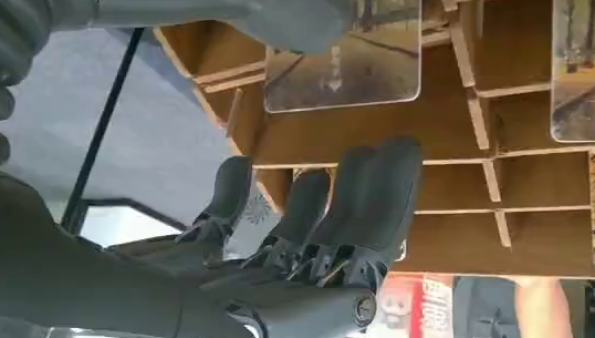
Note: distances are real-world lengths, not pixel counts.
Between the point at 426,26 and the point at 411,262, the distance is 11.1 centimetres.
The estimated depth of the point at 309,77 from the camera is 16.2 centimetres.
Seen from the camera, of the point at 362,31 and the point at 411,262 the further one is the point at 411,262.
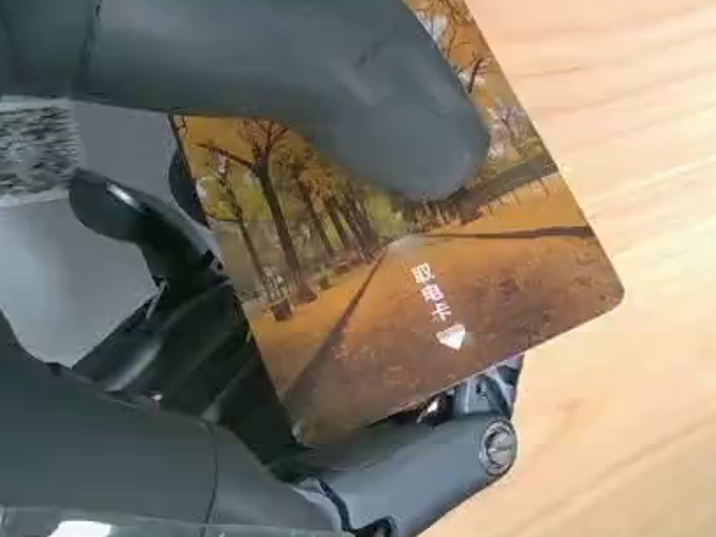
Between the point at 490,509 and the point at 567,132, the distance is 13.1 centimetres.
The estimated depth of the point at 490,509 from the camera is 24.9 centimetres.
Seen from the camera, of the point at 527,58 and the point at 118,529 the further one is the point at 527,58.
